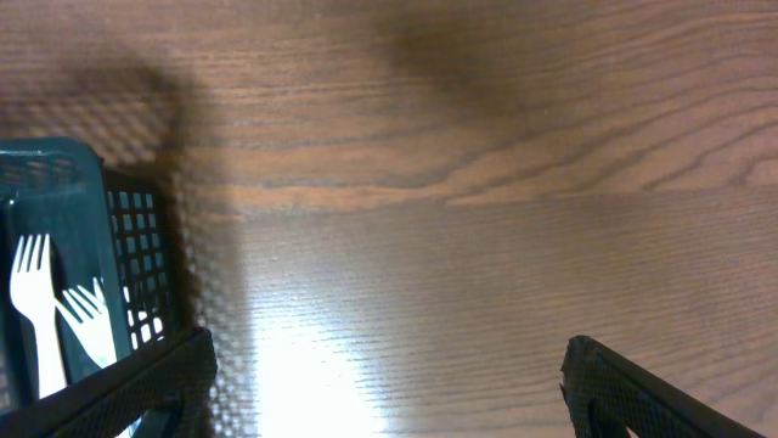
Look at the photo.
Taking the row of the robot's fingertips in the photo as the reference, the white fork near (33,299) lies above it.
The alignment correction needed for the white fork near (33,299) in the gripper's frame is 22.7 centimetres left and 8.1 centimetres down.
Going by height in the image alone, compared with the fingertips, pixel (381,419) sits lower.
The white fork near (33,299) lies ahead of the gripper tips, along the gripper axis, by 13.2 centimetres.
